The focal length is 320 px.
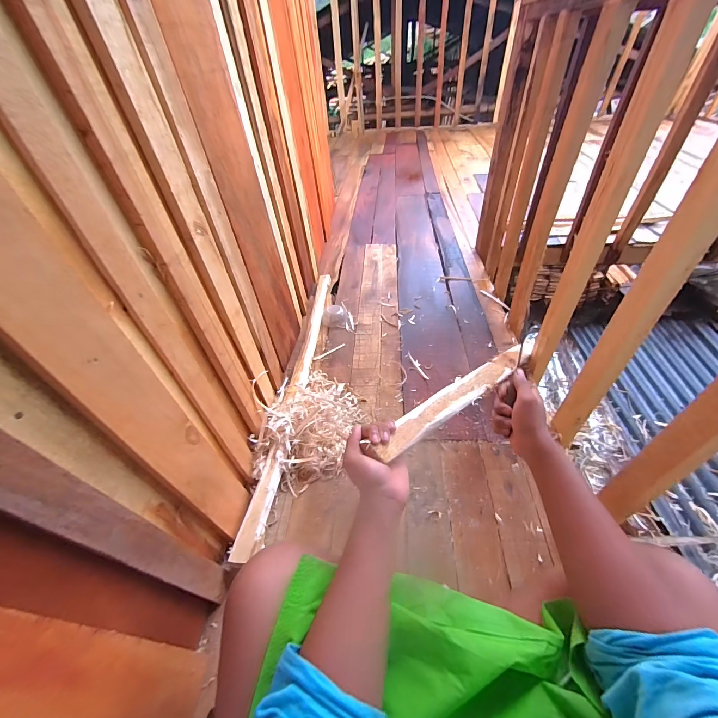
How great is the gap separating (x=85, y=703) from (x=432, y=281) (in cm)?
125.1

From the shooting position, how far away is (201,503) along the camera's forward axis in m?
0.52

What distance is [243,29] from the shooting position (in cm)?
71.2

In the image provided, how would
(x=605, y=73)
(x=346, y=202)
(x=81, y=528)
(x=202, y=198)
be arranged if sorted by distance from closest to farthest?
(x=81, y=528)
(x=202, y=198)
(x=605, y=73)
(x=346, y=202)

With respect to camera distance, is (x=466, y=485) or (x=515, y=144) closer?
(x=466, y=485)

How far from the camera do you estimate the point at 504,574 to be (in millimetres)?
567

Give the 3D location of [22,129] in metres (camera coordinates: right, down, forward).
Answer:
(-0.306, -0.209, 0.293)

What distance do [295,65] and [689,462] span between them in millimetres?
1496

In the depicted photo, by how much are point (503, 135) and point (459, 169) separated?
1302mm

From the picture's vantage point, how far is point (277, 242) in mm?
899

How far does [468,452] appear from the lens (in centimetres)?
72.3

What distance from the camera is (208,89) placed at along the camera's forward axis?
1.892 ft

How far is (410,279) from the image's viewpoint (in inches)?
49.73

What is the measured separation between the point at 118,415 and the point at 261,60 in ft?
3.07

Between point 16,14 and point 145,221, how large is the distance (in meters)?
0.19

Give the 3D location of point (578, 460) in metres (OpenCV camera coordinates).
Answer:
(0.790, 0.363, 1.148)

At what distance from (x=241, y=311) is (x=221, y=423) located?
236mm

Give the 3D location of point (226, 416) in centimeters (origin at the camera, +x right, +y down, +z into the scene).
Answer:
(-25.6, 11.0, 62.3)

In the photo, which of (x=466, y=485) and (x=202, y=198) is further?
(x=466, y=485)

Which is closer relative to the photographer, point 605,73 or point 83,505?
point 83,505

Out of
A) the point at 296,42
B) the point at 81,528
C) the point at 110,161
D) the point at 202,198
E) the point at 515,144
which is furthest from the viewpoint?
the point at 296,42

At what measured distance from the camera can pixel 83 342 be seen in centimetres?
33.5

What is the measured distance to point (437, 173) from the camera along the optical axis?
7.072 ft
